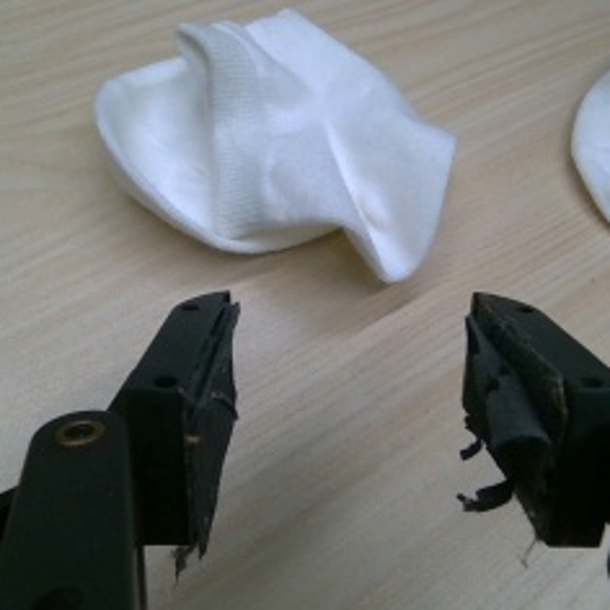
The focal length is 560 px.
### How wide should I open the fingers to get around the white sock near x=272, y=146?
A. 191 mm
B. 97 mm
B

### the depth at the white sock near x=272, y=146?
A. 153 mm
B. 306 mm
A

